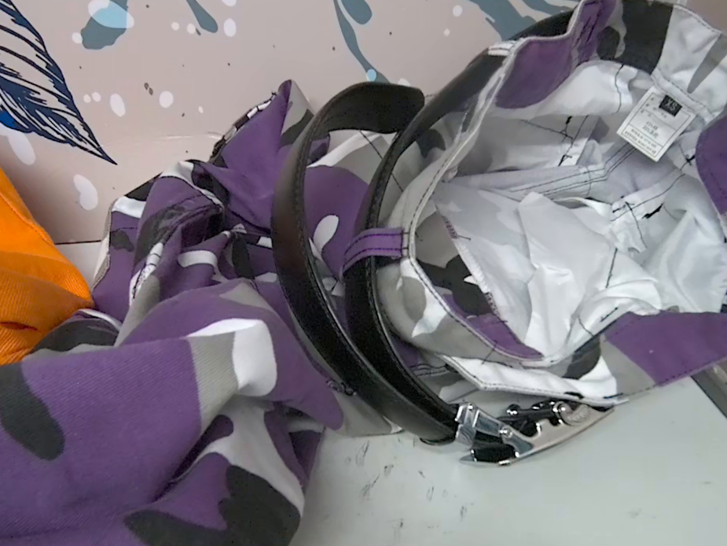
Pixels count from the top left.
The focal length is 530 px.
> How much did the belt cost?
Can't tell from the photo.
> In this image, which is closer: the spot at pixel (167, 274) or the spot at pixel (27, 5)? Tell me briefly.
The spot at pixel (167, 274) is nearer.
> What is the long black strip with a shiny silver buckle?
It is a black belt.
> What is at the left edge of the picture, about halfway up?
It is a piece of bright orange fabric.
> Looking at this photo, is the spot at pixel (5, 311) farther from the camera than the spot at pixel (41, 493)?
Yes.
